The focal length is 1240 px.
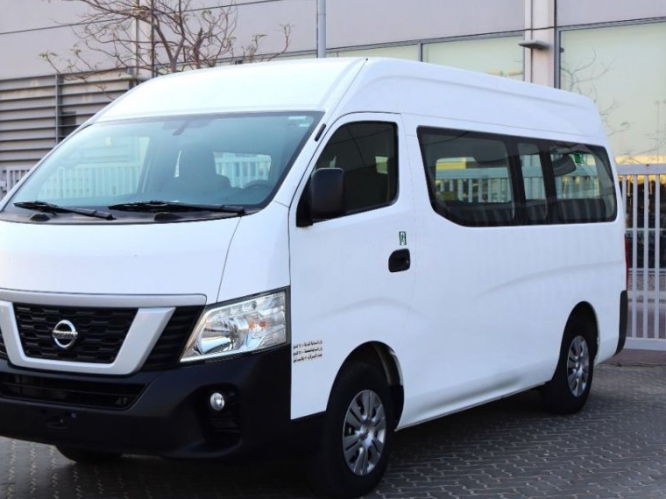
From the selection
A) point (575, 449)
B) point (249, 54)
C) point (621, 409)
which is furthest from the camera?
point (249, 54)

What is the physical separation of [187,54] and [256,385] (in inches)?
497

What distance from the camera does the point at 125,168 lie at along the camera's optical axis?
21.8 feet

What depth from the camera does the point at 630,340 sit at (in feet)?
39.5

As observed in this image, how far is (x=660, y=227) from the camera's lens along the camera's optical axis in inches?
468

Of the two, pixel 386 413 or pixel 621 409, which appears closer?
pixel 386 413

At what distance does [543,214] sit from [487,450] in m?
1.71

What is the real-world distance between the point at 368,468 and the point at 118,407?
4.79 feet

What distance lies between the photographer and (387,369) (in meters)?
6.69

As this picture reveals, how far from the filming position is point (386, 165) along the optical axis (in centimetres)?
667

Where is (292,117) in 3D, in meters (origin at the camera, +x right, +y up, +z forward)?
(-0.21, 0.68, 6.42)

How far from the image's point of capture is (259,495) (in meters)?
6.44

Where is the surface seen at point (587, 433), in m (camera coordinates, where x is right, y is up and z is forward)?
(1.69, -1.22, 8.24)

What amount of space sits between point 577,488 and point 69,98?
17.5m

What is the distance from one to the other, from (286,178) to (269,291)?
635 mm

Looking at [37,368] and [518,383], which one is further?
[518,383]

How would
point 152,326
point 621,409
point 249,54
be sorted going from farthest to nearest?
1. point 249,54
2. point 621,409
3. point 152,326

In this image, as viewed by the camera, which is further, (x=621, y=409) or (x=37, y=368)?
(x=621, y=409)

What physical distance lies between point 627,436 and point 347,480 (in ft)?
8.74

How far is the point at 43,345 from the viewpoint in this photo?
586 centimetres

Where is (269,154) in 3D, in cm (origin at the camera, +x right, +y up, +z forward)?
(-32, 48, 623)

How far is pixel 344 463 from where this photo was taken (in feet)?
20.3

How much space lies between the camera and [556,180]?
8652 mm
